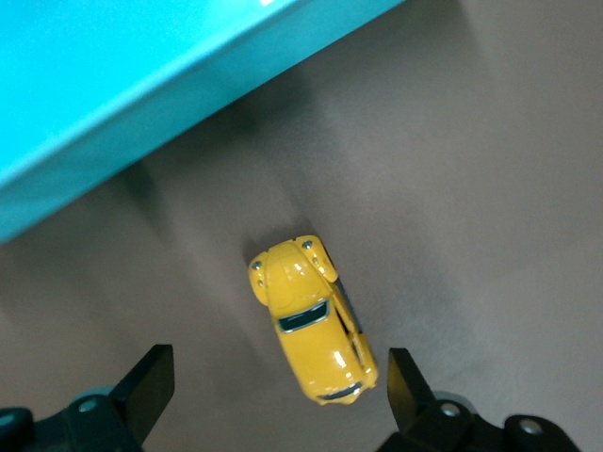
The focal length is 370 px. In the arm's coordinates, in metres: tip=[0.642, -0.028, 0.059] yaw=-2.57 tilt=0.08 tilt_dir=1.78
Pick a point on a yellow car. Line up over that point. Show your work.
Yellow car: pixel (314, 320)
Going straight down, the gripper lands at: (286, 336)
Error right in the image ~ 0.014 m
Error up in the image ~ 0.009 m
Image right, in the arm's axes = (cos(yaw), sin(yaw)) = (cos(-2.57), sin(-2.57)) = (-0.841, -0.541)
Image up, in the arm's axes = (-sin(yaw), cos(yaw)) = (0.541, -0.841)
Move = error right * image right + error up * image up = 0.014 * (-0.841, -0.541) + 0.009 * (0.541, -0.841) = (-0.007, -0.015) m
New position = tip + move = (0.642, -0.028) + (-0.007, -0.015) = (0.635, -0.043) m
Length of the move = sqrt((-0.007)**2 + (-0.015)**2) = 0.017 m
Already lined up (within 0.02 m)? 0.017 < 0.02, so yes
